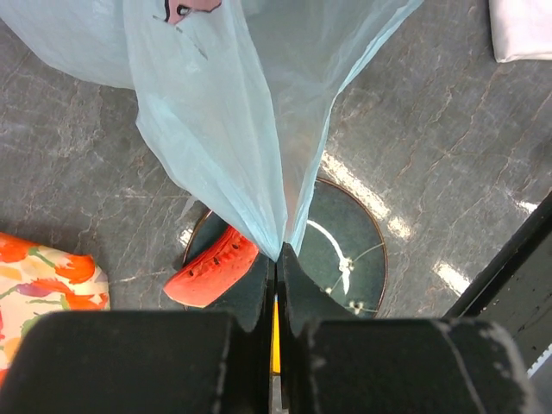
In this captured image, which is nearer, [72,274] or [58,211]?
[72,274]

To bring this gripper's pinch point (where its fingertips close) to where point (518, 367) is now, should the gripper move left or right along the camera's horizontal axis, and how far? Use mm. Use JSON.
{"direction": "right", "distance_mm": 24}

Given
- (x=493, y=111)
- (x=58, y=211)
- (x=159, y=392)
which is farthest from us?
(x=493, y=111)

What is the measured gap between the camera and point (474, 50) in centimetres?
36.5

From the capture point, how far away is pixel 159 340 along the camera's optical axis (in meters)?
0.03

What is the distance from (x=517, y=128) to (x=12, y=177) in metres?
0.53

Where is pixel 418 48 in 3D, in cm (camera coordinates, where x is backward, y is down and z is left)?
(-35.5, -16.9, -14.6)

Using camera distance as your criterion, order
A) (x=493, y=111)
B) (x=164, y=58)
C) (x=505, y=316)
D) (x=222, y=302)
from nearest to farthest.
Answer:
(x=222, y=302), (x=164, y=58), (x=493, y=111), (x=505, y=316)

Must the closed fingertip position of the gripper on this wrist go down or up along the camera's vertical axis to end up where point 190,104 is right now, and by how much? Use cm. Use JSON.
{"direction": "up", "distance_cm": 6.7}

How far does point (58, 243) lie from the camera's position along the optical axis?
32.5cm

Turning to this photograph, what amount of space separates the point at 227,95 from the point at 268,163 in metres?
0.04

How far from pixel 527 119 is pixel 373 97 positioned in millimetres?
192

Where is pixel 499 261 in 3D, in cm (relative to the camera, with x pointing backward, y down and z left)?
(-41.7, 6.7, -27.2)

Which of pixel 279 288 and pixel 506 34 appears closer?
pixel 279 288

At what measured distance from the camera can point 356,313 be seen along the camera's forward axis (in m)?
0.37

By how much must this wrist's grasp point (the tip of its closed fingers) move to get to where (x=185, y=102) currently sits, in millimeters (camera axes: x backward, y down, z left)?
(-9, -68, 43)

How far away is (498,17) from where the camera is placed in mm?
348

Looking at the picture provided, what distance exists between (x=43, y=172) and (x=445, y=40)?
1.400 feet

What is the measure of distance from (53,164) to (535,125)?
521mm

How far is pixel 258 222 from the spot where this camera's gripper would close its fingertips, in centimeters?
1.8

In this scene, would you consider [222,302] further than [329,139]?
No

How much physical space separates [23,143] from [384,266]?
369 millimetres

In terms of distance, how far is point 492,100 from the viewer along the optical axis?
1.240 feet

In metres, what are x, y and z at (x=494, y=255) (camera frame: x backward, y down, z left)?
(-0.410, 0.058, -0.261)

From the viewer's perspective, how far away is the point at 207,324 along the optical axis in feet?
0.11

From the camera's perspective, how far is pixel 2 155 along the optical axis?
1.003ft

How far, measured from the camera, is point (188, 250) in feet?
1.06
